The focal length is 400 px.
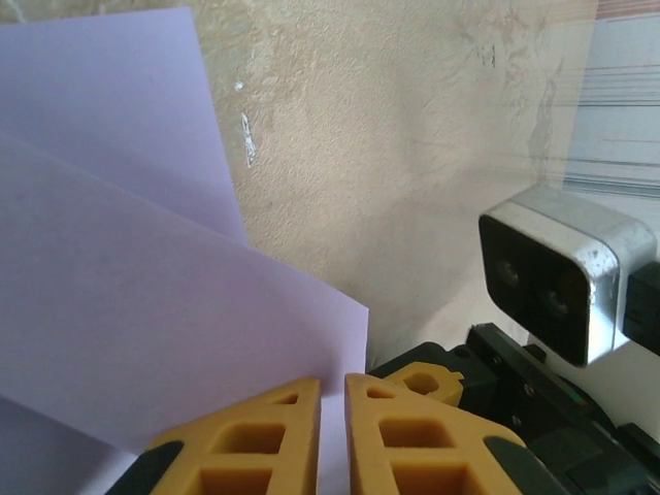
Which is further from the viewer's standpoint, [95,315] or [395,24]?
[395,24]

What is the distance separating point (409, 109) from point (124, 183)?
116mm

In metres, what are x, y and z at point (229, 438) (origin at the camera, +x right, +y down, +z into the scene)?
(-0.017, 0.034, 0.071)

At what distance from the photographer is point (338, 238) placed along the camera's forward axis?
0.135 meters

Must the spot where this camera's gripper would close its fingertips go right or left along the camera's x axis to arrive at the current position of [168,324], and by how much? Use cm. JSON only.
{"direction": "left", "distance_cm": 3.0}

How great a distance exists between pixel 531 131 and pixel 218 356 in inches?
13.11

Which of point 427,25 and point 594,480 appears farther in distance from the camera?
point 427,25

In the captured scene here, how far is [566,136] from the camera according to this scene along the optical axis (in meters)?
0.483

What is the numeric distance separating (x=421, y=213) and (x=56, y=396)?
154 mm

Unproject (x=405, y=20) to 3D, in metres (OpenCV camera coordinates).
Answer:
(0.028, -0.079, 0.140)

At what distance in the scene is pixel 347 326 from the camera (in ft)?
0.336

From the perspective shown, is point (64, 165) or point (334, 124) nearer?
point (64, 165)

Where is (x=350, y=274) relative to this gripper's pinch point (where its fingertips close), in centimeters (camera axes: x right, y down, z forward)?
(0.8, -2.3, 5.2)

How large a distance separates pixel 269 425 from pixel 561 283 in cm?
8.8

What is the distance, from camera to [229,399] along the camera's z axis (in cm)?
8.2

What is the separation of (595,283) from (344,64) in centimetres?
9.1

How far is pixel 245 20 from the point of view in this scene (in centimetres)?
8.8

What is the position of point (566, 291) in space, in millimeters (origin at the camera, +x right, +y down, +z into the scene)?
(67, 13, 111)

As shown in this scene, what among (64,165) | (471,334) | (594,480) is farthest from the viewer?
(471,334)

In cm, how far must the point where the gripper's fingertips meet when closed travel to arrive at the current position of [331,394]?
0.9

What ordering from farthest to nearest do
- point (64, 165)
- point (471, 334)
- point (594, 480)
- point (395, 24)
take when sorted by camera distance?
1. point (471, 334)
2. point (395, 24)
3. point (594, 480)
4. point (64, 165)

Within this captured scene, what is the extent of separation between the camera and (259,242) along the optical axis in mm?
105

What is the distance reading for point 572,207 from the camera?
0.116 metres

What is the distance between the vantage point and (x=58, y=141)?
0.063 meters

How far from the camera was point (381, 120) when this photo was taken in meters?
0.141

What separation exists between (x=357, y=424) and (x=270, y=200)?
0.060 meters

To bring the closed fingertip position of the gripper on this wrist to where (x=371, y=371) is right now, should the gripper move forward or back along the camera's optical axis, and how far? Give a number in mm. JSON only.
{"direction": "forward", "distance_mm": 59}
